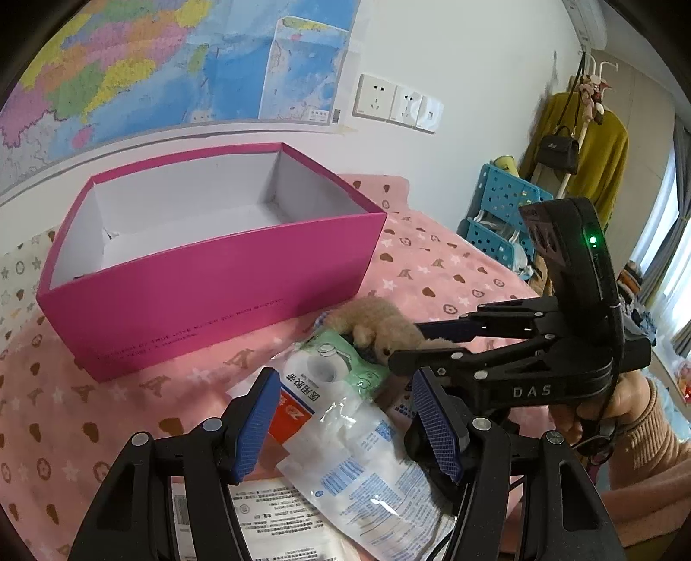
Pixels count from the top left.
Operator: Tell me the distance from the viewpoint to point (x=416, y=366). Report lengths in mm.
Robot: 160 millimeters
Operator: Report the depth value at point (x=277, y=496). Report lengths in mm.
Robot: 129 millimeters
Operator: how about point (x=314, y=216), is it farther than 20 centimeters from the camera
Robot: yes
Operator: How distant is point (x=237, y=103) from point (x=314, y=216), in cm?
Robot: 21.7 centimeters
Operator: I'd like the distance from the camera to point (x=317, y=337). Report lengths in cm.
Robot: 20.2 centimeters
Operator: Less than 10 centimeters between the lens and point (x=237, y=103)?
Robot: no
